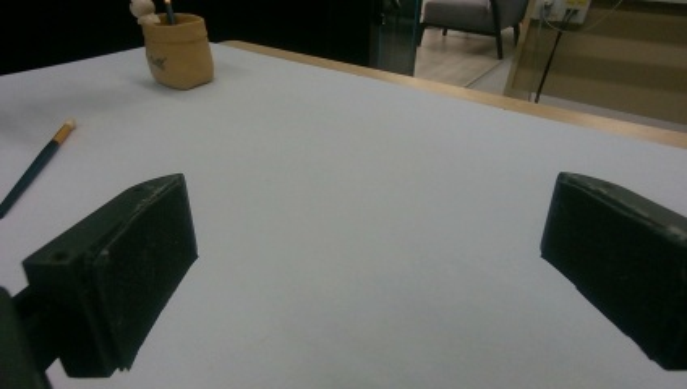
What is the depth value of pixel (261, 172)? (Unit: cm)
29.5 centimetres
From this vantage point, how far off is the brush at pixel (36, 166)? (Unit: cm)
29.1 centimetres
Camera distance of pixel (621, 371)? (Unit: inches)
6.2 inches
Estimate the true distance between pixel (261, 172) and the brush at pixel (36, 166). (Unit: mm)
187 millimetres
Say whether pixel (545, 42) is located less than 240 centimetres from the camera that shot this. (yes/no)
Yes
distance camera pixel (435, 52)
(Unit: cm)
331.4 centimetres
